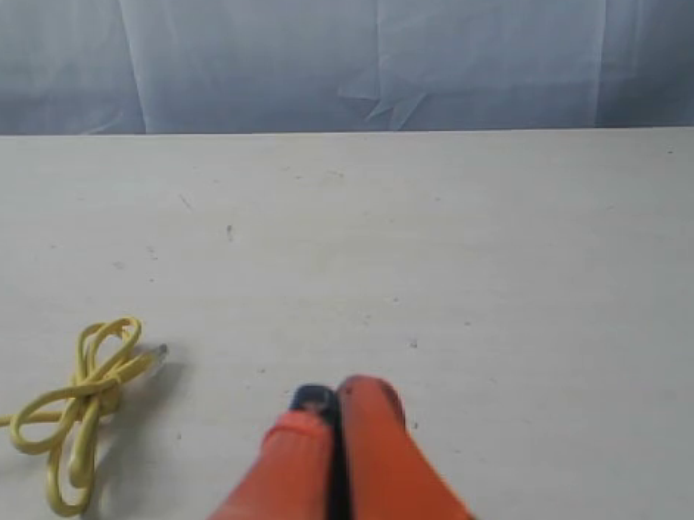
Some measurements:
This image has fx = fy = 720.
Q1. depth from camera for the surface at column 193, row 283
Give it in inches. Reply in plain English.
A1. Somewhere near 19.1 inches.

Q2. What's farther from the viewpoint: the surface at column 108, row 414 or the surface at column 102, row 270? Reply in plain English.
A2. the surface at column 102, row 270

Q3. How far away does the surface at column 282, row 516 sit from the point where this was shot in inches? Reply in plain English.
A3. Maybe 3.1 inches.

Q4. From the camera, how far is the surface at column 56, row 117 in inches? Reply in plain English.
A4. The depth is 30.3 inches.

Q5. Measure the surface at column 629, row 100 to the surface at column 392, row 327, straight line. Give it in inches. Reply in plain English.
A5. Roughly 18.1 inches in a straight line.

